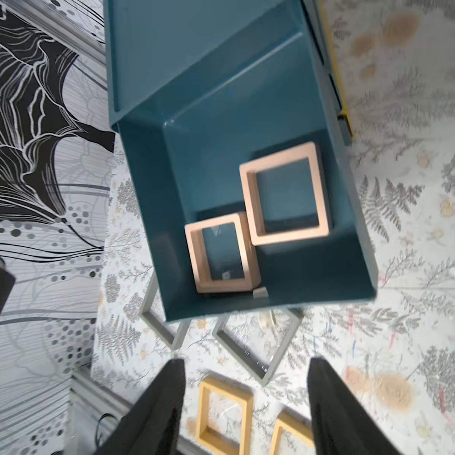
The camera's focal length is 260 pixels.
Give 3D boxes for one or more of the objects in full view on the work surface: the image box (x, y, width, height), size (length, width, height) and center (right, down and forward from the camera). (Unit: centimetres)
1. gray square frame: [212, 308, 91, 79], [11.5, 11.2, 2.0], [4.0, 13.9, 38.4] cm

